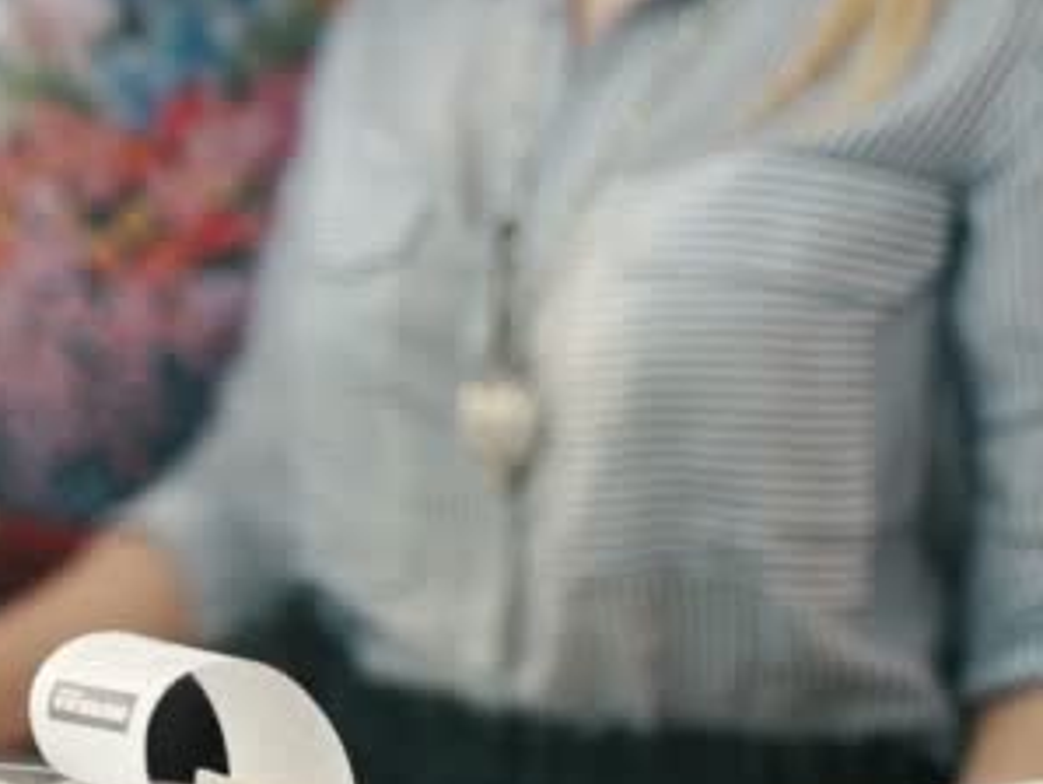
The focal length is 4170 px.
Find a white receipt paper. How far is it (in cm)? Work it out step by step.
Location: (236, 691)
Edge pixels: (33, 687), (348, 761)
Size in the image = √((348 - 33)² + (761 - 687)²) = 324 px
True size ≈ 9.3 cm
Depth = focal length · true size / size in the image = 4170 · 9.3 / 324 = 119.7 cm
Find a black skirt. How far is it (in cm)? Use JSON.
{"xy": [586, 782], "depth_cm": 169.5}
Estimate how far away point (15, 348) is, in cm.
199.8
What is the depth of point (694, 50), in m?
1.662
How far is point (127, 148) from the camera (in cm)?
198.2
